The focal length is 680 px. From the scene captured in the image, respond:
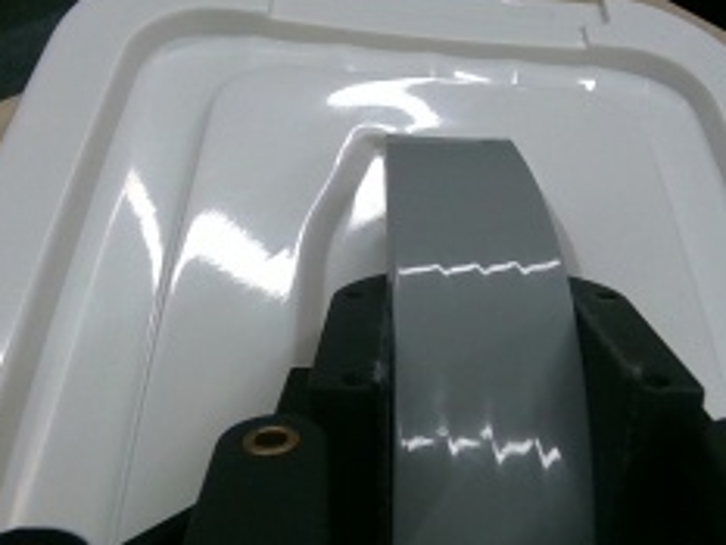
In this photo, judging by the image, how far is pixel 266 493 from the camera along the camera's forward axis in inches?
2.44

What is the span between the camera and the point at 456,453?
77 millimetres

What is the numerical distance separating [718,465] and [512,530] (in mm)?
23

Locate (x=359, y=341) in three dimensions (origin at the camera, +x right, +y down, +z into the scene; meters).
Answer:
(0.000, 0.009, 0.084)

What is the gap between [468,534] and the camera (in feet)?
0.241

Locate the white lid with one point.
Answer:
[113, 272]

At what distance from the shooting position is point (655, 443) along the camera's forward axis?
2.78 inches

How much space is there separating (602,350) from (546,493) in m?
0.018

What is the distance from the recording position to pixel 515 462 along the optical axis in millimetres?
77

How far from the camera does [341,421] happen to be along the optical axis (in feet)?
0.245

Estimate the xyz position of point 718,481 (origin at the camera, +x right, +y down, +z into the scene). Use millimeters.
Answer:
(34, 20, 62)

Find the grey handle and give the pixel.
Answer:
(478, 347)

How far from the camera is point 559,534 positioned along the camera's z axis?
0.075 m

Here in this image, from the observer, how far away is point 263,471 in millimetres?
65
